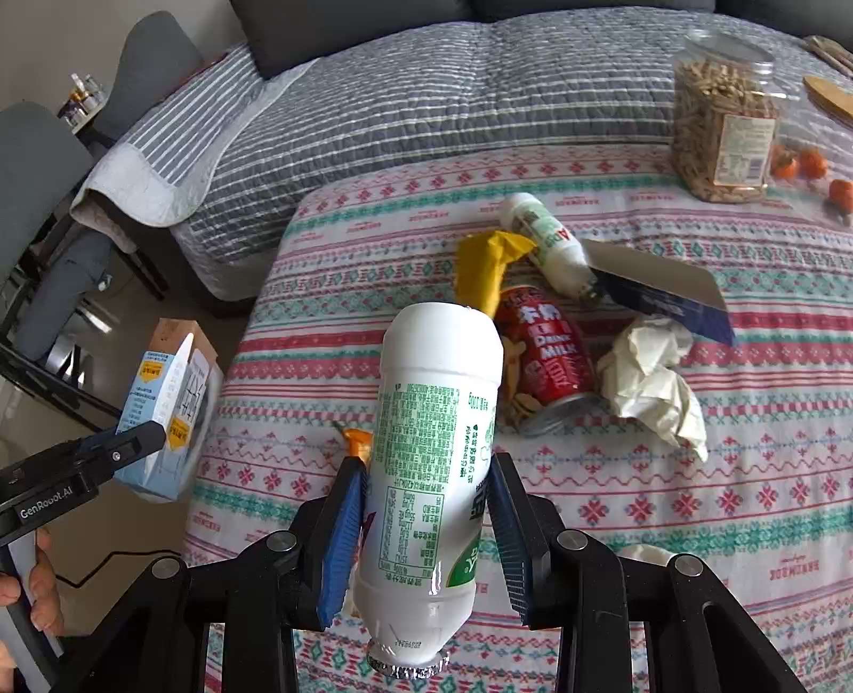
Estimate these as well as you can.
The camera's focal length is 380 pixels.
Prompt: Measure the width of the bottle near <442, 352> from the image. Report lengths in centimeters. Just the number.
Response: 3.3

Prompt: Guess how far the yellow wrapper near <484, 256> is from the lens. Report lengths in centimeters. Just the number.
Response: 23.8

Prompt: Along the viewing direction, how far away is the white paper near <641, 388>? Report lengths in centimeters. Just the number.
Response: 17.3

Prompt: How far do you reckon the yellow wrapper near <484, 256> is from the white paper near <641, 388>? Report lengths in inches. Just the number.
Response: 5.0

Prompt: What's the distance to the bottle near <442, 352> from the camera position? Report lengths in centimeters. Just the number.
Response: 10.2

